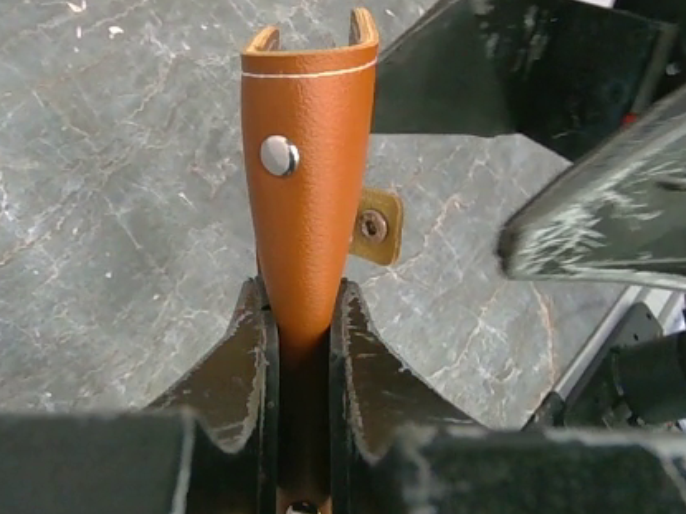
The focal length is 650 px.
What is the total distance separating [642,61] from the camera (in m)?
0.193

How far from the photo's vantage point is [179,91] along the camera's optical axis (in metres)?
0.384

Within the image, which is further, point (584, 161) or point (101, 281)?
point (101, 281)

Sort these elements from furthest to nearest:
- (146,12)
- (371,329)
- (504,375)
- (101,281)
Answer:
(504,375) > (146,12) > (101,281) > (371,329)

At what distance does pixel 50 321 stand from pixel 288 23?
0.286m

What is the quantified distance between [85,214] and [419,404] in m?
0.277

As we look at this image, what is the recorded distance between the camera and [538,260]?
130 millimetres

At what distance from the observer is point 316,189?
102mm

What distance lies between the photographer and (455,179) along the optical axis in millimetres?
520

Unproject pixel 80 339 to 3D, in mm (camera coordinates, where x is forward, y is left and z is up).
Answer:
(295, 121, -38)

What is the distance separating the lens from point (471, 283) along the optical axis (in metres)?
0.481

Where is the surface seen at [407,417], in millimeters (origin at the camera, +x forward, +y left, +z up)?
(34, -3, -8)

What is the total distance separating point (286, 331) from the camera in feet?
0.370

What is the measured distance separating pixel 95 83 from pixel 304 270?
0.293 meters

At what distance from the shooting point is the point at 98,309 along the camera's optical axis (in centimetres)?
30.6

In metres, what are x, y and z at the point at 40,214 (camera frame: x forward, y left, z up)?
(0.305, 0.146, 0.021)

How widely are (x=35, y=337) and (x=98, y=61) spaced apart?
0.164m

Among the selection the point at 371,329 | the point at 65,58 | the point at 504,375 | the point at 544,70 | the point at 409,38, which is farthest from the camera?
the point at 504,375

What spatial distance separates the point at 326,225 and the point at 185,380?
0.033 metres

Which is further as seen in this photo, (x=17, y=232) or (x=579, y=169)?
(x=17, y=232)

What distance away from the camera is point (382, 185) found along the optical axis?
18.19 inches
